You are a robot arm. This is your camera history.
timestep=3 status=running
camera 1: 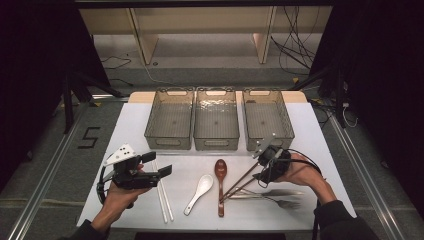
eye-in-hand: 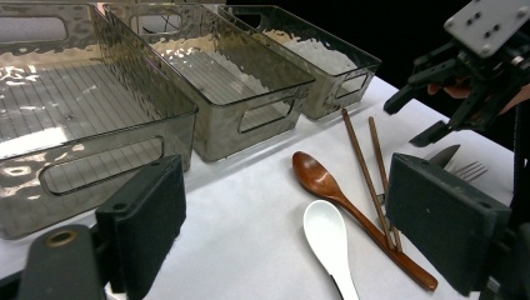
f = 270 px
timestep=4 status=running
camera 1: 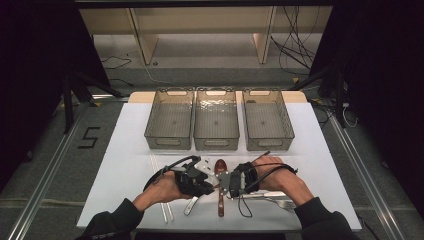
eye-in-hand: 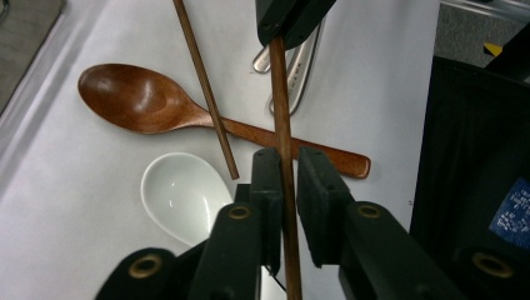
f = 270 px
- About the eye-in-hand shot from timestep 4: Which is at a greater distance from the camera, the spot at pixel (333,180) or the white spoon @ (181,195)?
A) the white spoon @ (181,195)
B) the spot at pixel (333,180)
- A
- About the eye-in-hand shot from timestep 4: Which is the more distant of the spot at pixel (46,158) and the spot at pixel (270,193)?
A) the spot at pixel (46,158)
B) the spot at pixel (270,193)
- A
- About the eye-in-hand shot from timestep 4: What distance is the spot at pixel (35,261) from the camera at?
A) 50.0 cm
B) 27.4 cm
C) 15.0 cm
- C
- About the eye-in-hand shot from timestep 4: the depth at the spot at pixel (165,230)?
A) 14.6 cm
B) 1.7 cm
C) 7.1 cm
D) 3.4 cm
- A
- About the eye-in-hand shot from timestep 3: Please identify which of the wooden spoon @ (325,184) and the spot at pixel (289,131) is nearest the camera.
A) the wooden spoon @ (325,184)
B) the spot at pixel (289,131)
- A
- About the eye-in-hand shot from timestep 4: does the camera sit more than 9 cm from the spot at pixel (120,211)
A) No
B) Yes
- B
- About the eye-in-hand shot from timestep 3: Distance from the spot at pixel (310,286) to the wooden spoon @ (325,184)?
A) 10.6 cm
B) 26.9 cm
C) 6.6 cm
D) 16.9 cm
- A
